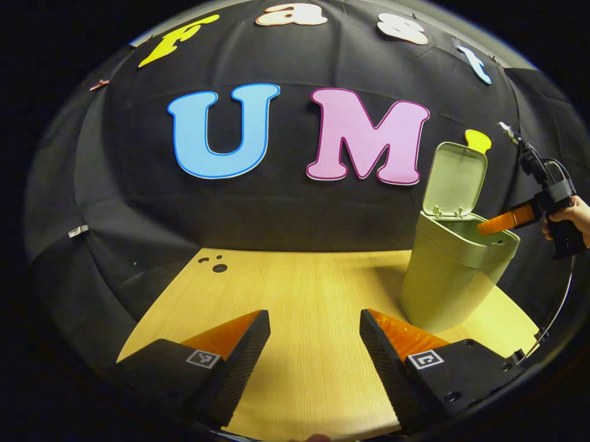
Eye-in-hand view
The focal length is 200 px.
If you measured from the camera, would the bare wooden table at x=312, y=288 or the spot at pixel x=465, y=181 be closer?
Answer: spot at pixel x=465, y=181
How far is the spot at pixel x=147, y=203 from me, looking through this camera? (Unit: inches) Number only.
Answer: 22.8
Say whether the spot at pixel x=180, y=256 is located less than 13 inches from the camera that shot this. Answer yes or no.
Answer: no
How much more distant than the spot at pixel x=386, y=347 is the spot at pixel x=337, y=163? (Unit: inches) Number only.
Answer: 16.9
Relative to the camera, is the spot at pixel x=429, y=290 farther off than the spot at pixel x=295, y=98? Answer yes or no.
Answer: no
